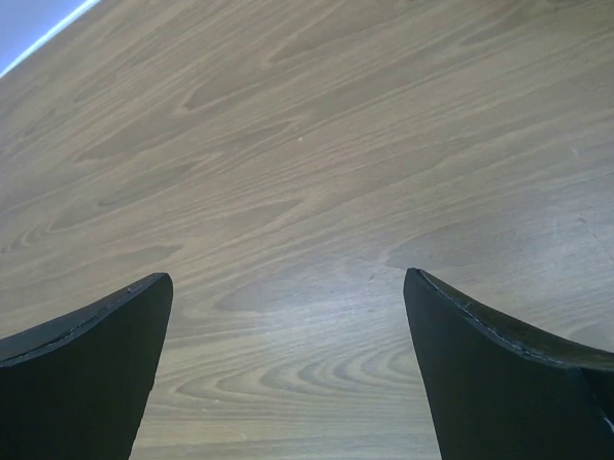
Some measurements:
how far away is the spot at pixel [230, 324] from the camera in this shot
344 mm

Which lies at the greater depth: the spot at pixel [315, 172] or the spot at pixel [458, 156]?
the spot at pixel [315, 172]

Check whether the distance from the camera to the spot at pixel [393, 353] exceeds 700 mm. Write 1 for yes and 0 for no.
0

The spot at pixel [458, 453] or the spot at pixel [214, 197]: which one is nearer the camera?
the spot at pixel [458, 453]

